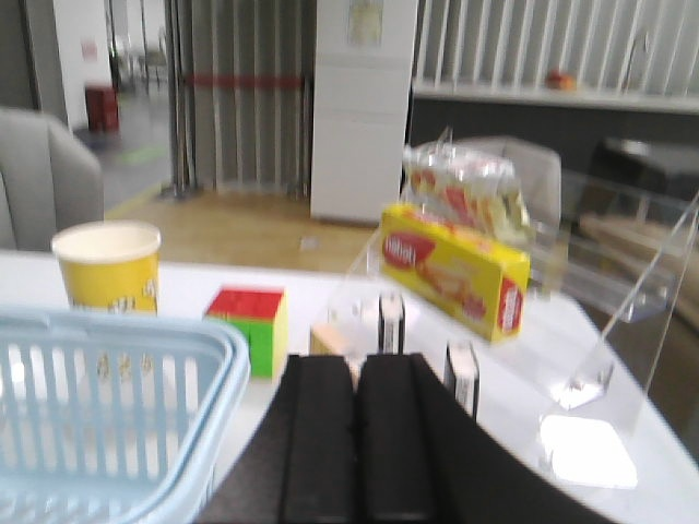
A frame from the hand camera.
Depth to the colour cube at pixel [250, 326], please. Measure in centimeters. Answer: 65.4
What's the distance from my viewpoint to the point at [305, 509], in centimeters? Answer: 7.1
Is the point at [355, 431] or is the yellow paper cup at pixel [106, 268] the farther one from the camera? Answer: yellow paper cup at pixel [106, 268]
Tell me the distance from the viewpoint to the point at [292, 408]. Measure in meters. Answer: 0.094
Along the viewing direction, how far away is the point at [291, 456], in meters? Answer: 0.081
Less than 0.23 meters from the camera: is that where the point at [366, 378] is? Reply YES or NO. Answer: YES
